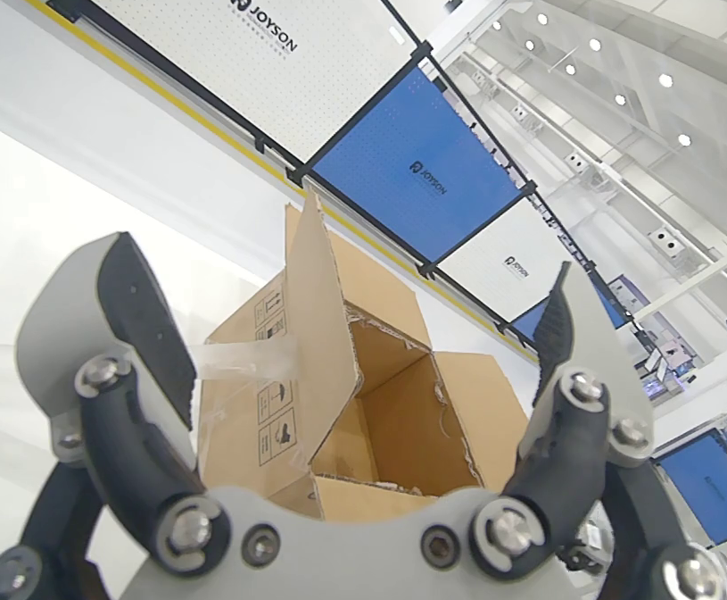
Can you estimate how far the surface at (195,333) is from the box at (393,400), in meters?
0.32
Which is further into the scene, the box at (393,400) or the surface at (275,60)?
surface at (275,60)
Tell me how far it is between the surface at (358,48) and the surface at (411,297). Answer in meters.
2.03
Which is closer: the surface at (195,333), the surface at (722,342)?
surface at (195,333)
